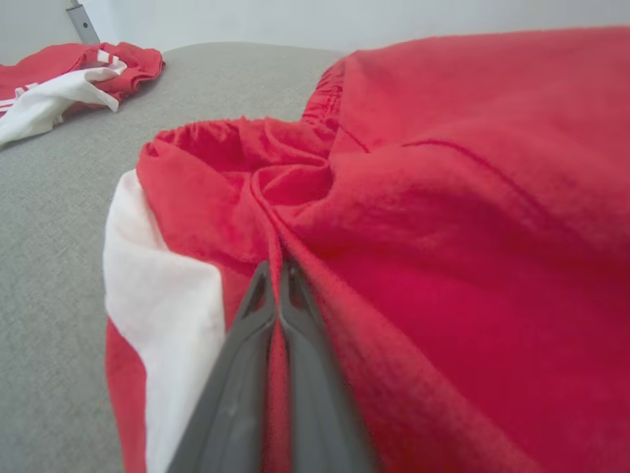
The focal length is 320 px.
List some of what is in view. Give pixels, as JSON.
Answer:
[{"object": "garment", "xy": [460, 230]}]

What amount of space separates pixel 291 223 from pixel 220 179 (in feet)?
0.132

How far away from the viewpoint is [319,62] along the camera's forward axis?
0.891 feet

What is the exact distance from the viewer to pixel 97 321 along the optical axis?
11.6 cm

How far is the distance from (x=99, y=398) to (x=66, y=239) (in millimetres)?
90

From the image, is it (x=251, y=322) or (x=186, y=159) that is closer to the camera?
(x=251, y=322)

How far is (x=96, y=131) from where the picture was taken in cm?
22.6

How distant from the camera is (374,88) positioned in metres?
0.139

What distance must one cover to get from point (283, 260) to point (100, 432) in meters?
0.077

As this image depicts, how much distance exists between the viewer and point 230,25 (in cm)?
57.1

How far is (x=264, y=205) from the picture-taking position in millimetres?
111

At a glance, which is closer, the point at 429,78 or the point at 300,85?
the point at 429,78

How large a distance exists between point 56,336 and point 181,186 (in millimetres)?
76

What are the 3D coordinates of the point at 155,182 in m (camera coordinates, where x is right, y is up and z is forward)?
(-0.062, 0.021, 0.122)

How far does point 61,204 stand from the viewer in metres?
0.169

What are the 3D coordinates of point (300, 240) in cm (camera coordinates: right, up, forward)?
(-0.5, -0.1, 10.3)

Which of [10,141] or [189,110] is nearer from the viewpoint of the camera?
[189,110]

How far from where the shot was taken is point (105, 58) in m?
0.254
